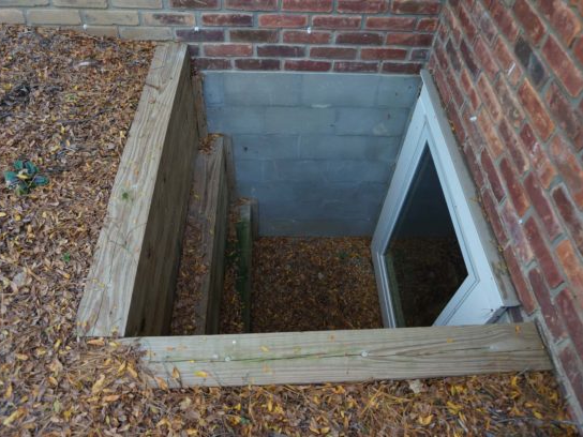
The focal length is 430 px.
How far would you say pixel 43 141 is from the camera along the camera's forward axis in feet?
5.93

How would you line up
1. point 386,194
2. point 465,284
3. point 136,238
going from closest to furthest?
point 136,238 → point 465,284 → point 386,194

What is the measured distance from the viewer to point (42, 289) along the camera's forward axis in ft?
4.62

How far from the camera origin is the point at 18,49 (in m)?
2.20

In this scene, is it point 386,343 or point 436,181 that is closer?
point 386,343

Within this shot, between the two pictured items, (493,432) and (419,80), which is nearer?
(493,432)

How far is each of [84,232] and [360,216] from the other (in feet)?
7.97

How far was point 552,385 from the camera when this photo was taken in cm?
138

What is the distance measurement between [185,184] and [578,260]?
6.15 ft

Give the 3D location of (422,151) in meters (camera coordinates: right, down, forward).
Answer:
(0.79, -0.40, 2.58)

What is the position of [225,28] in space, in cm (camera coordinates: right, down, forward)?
(-36, -104, 237)

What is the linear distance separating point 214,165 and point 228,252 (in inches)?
26.6

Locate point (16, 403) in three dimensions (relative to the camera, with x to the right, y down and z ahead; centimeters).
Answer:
(-77, 52, 122)

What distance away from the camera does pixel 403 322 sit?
2.87 metres

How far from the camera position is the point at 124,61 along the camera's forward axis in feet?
7.40

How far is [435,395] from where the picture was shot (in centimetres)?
136

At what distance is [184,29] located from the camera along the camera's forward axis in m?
2.36

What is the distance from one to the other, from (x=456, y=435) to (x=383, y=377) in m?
0.26

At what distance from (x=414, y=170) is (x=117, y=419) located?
2147 millimetres

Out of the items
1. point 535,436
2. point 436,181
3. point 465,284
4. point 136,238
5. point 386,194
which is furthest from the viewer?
point 386,194

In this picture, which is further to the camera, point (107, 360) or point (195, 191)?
point (195, 191)

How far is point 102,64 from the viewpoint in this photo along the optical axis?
7.25 ft

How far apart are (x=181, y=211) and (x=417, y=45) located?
1642mm
